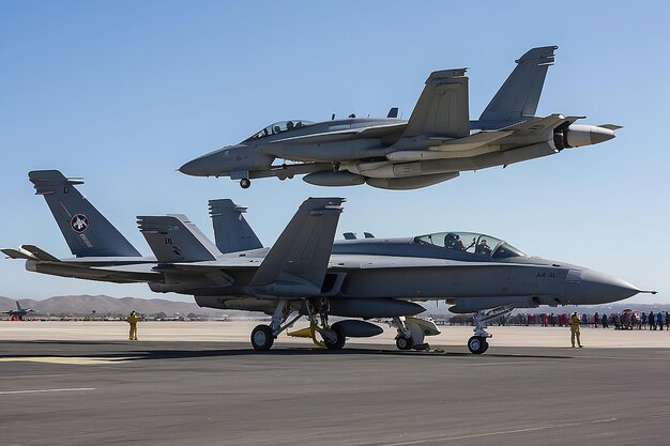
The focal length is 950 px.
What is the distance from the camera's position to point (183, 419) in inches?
394

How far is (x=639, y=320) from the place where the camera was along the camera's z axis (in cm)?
6278

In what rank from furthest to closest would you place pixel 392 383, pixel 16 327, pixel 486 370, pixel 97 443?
pixel 16 327 > pixel 486 370 > pixel 392 383 > pixel 97 443

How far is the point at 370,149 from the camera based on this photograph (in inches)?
1072

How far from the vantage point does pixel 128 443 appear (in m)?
8.33

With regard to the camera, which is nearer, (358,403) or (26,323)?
(358,403)

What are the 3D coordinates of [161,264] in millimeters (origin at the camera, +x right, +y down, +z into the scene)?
(-4987, 1197, 27219)

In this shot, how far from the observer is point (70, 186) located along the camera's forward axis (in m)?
33.1

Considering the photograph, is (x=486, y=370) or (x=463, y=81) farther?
(x=463, y=81)

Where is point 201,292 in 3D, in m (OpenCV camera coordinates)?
(-3.97, 2.07, 28.25)

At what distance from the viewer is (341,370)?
58.2ft

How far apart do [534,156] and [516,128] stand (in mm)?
1382

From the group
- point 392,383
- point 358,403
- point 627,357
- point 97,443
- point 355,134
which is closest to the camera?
point 97,443

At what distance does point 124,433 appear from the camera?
29.2 ft

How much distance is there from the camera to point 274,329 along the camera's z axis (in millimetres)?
26438

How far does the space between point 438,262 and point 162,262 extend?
863cm

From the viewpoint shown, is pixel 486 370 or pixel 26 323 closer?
pixel 486 370

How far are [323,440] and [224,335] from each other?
38.4 metres

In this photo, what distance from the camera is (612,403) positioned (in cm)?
1158

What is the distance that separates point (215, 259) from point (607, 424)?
21.1 meters

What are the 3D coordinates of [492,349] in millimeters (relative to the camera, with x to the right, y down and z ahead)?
(4896, 3917, 29438)

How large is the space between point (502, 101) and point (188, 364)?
45.7 feet

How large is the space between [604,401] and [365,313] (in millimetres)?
15310
